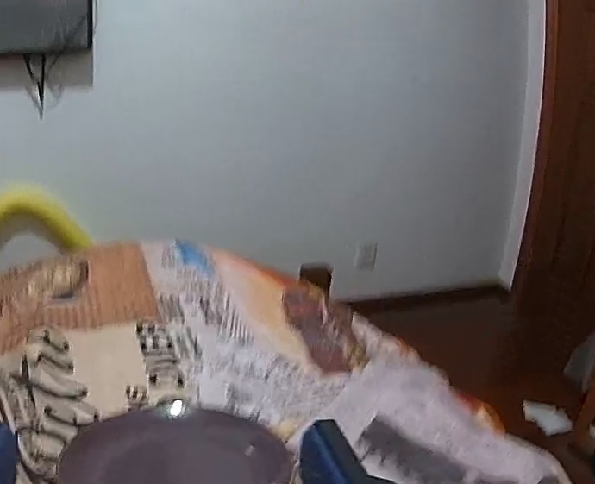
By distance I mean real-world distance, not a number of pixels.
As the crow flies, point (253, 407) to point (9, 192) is 4 feet.
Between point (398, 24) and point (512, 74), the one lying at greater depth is point (512, 74).
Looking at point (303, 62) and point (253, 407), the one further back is point (303, 62).
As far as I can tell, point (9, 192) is 5 feet from the camera.
